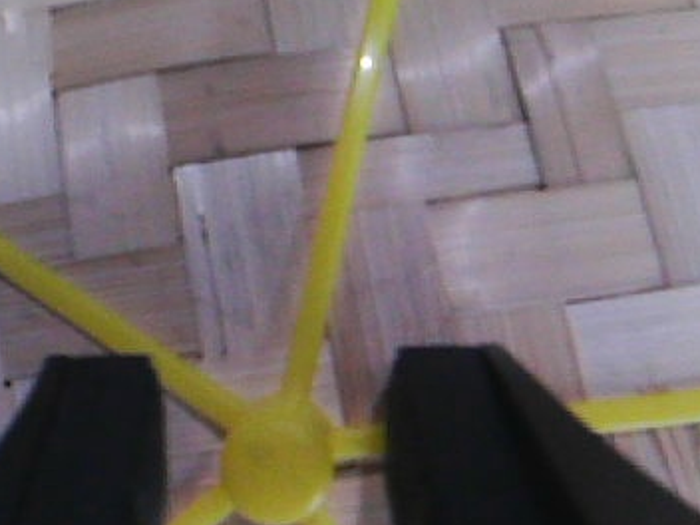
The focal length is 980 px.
The estimated depth of point <257, 412> from the camera is 12cm.
The z-distance from the camera to point <38, 150> is 13cm.
Seen from the camera, point <223, 8> lies at a depth of 14cm.
From the look of it, point <444, 295> is 13cm from the camera.
The depth at point <325, 84> is 13cm.
From the viewpoint of this photo, point <265, 442> is 12cm away.
The depth of point <414, 96> is 14cm.
